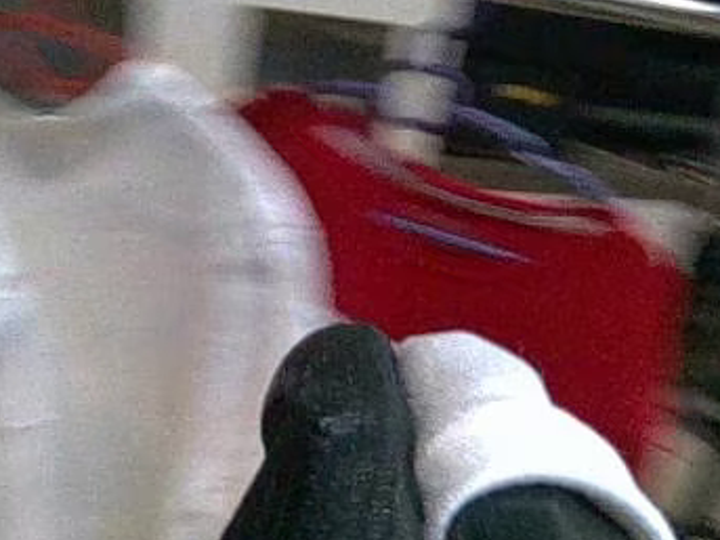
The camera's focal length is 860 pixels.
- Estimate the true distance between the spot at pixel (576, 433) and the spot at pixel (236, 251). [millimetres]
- That's roughly 321mm.
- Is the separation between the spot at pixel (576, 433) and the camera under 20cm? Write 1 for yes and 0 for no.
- 1
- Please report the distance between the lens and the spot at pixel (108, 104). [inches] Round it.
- Its depth is about 16in.
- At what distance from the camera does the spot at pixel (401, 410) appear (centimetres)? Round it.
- The camera is 8cm from the spot at pixel (401, 410).
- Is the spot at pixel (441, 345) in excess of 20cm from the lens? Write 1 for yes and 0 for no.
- 0
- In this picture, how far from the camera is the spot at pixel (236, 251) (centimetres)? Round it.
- About 39cm.
